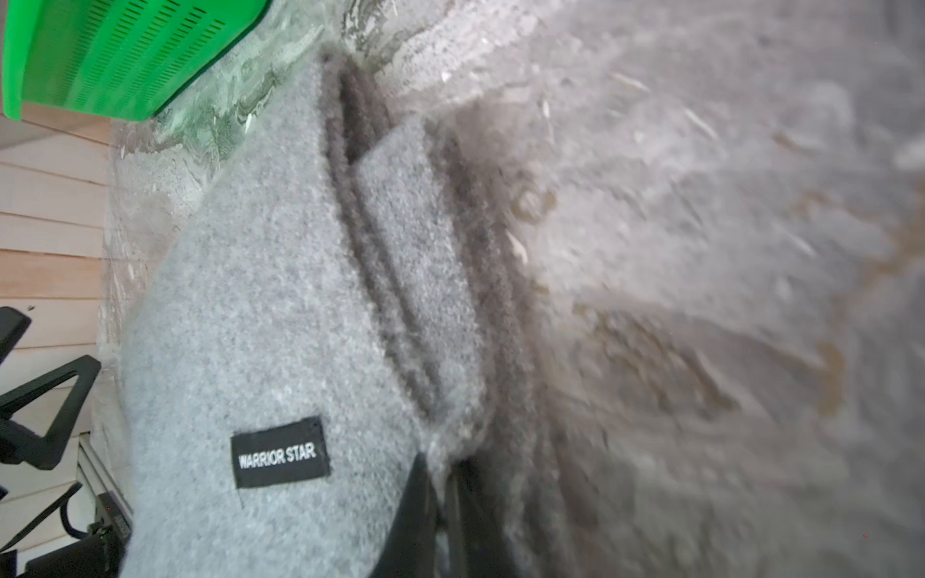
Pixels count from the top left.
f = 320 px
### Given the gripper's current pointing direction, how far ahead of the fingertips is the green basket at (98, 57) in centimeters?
roughly 21.2 cm

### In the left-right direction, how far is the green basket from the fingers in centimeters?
left by 25.4 cm

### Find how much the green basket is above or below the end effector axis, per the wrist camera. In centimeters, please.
up by 12.2 cm

